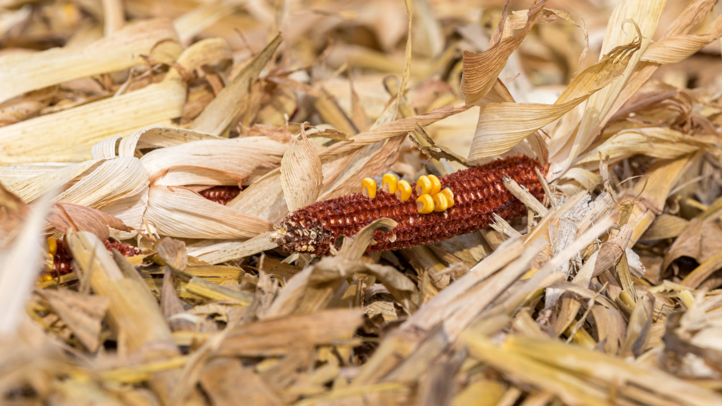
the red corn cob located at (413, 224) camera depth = 385 millimetres
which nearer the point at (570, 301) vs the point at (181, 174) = the point at (570, 301)
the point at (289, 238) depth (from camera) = 358 millimetres
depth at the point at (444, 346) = 312 millimetres
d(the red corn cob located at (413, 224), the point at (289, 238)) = 69 millimetres
